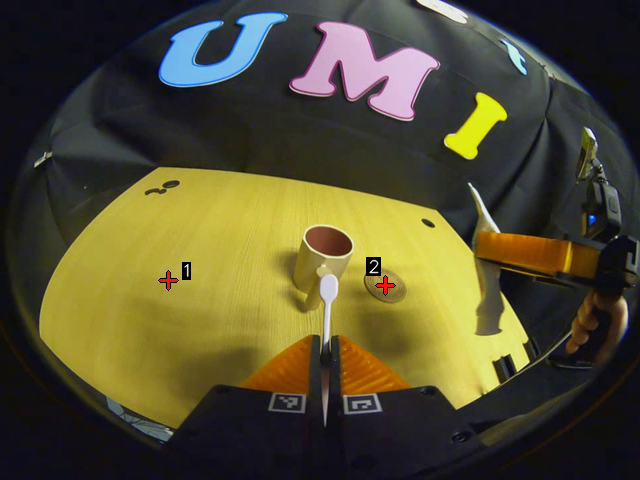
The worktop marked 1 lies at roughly 11.0 inches from the camera.
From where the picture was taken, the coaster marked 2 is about 15.4 inches away.
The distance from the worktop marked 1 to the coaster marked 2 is 15.5 inches.
